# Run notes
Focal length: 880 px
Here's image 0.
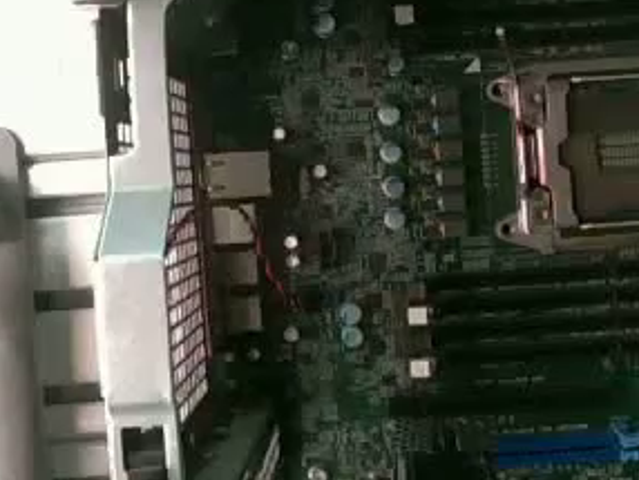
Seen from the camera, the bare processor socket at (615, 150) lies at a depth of 34.3 centimetres.
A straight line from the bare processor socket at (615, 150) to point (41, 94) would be 24.0 centimetres long.
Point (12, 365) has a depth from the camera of 38.3 centimetres.
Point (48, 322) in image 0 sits 38.7 centimetres from the camera.
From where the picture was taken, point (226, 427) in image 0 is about 31.8 centimetres away.
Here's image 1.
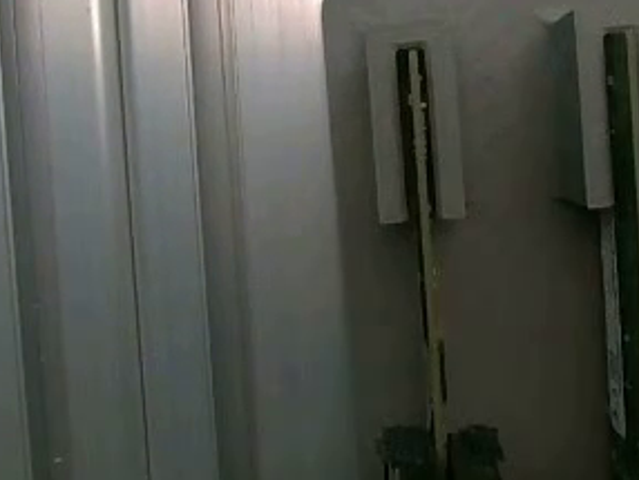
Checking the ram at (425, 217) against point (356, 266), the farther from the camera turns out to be point (356, 266).
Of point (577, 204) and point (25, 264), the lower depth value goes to point (577, 204).
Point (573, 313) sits 17.3 centimetres from the camera.
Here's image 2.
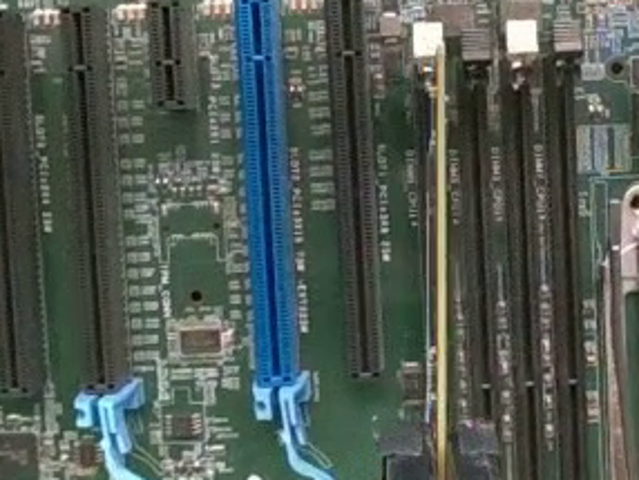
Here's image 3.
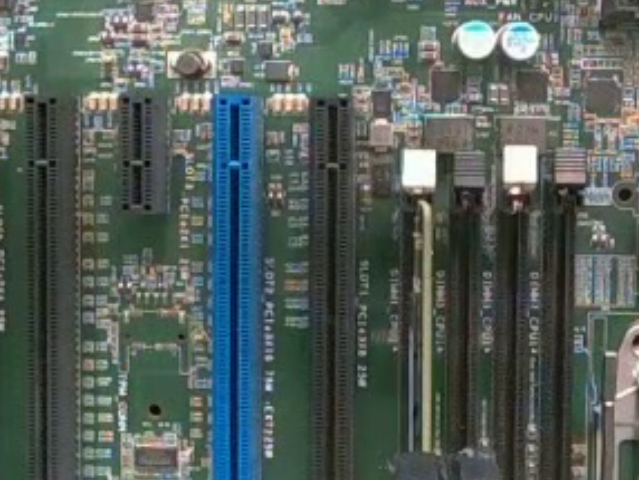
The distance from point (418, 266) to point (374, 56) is 4.6 centimetres.
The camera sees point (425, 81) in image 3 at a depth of 18.8 centimetres.
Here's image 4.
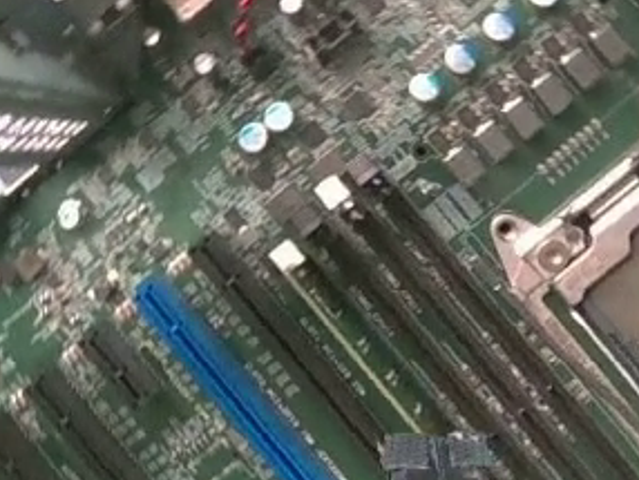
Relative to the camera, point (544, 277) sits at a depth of 24.3 centimetres.
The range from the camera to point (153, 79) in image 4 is 25.3 centimetres.
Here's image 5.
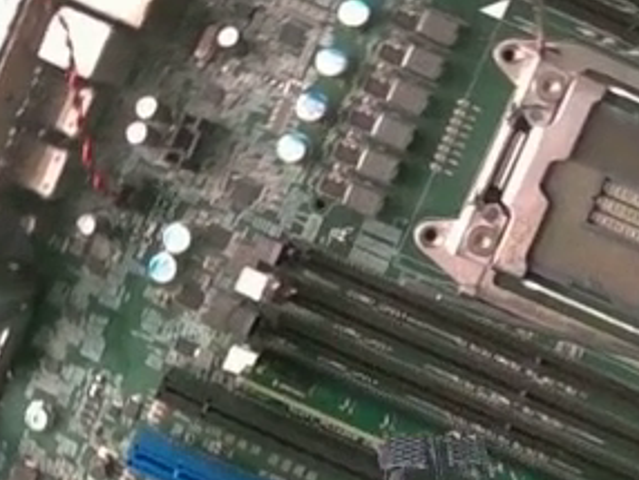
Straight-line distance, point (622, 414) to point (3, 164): 18.4 centimetres.
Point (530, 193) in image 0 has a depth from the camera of 34.7 centimetres.
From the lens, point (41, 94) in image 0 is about 37.9 centimetres away.
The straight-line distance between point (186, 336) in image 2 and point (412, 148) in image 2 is 7.0 centimetres.
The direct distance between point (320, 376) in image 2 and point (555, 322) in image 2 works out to 5.8 centimetres.
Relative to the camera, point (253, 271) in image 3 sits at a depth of 18.8 centimetres.
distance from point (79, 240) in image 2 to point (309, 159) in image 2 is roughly 5.7 centimetres
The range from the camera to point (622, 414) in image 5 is 24.5 centimetres.
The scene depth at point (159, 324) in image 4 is 24.9 centimetres.
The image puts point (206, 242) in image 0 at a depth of 33.0 centimetres.
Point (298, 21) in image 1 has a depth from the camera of 17.9 centimetres.
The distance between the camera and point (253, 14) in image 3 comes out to 19.0 centimetres.
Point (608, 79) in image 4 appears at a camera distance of 23.8 centimetres.
